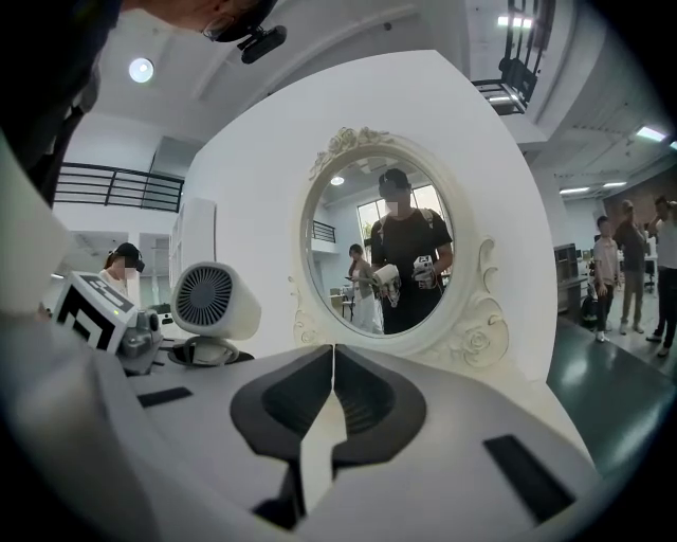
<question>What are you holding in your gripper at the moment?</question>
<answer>Nothing that I can see</answer>
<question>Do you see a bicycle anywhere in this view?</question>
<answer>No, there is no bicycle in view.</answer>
<question>does the camera sit more than 6 in from the dryer at pixel column 213, row 301</question>
<answer>No.</answer>
<question>How distant is pixel column 285, row 175 from the dryer at pixel column 213, row 301, in inches?</question>
<answer>25.3</answer>
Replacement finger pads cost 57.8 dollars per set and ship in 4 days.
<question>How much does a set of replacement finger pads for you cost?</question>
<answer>A set costs 57.8 dollars.</answer>
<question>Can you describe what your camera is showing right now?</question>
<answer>My gripper is in front of an ornate cream-framed mirror that reflects a person in black, with a white device with a round dark grille to the left and several people standing in the room.</answer>
